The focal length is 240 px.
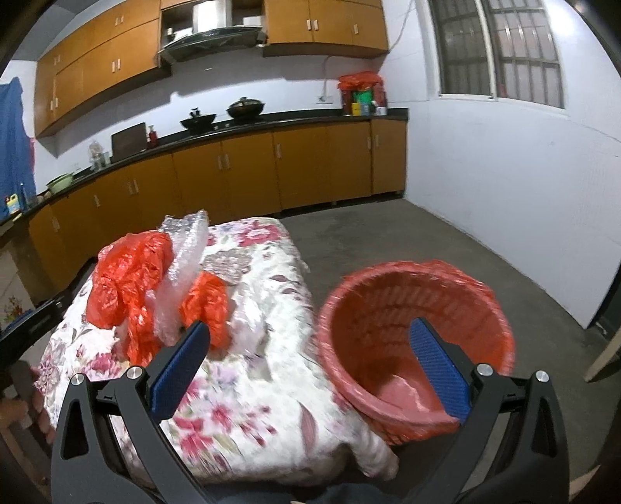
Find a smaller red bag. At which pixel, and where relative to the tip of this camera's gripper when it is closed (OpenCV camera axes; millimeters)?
(206, 302), offset (-128, 26, 140)

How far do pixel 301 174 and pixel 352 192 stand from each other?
0.48 metres

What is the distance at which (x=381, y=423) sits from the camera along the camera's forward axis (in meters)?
0.20

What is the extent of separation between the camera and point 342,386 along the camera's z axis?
0.718 ft

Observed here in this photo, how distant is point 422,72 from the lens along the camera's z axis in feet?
4.40

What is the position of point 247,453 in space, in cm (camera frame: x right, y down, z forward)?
(-6.0, 19.2, 16.2)

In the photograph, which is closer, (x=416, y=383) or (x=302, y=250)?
(x=416, y=383)

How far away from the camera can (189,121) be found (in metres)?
1.51

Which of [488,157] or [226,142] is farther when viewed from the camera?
[226,142]

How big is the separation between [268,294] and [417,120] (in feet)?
6.45

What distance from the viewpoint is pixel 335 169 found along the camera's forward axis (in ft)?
6.01

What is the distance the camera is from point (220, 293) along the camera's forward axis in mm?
275

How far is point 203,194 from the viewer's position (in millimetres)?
1637

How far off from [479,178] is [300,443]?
1.68 m

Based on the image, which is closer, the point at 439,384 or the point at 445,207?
the point at 439,384

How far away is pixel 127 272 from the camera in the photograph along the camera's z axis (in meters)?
0.29

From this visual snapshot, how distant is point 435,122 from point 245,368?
194.3 centimetres

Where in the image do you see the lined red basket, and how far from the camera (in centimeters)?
(388, 310), 42.1 centimeters

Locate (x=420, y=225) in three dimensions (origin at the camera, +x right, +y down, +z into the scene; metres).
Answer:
(0.825, -0.202, 1.653)
